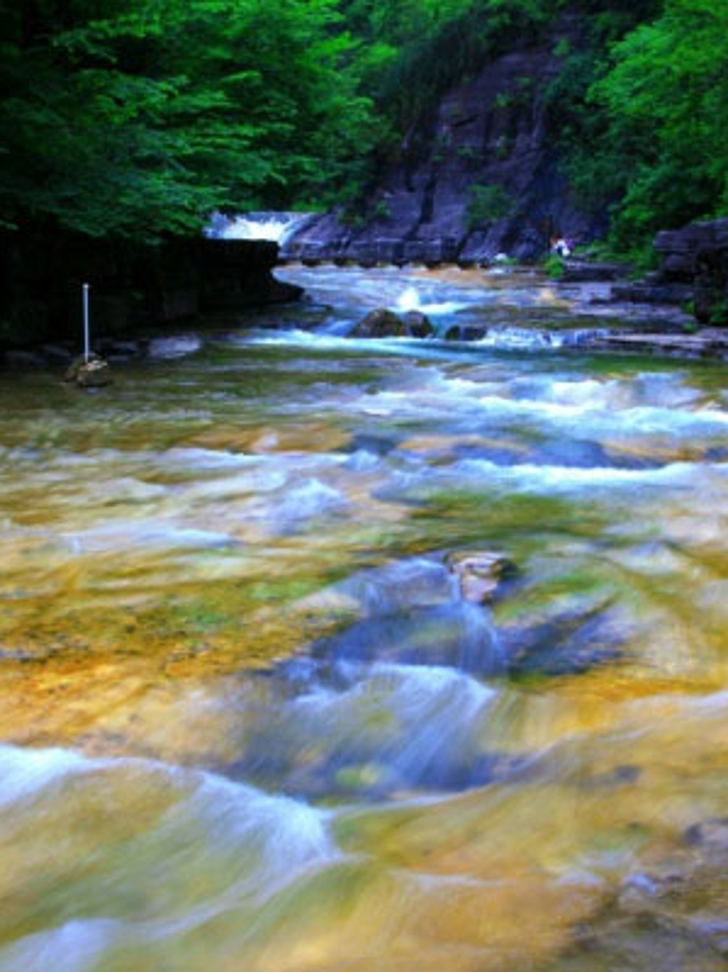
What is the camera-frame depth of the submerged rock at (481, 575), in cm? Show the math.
Edge pixels: (447, 567), (517, 567)
True span across the view ≈ 34.6 cm
Apparent span = 517 − 447 = 70 px
Focal length ≈ 1000 px
Distance = focal length × true span ÷ apparent span = 1000 × 34.6 ÷ 70 = 494.3 cm
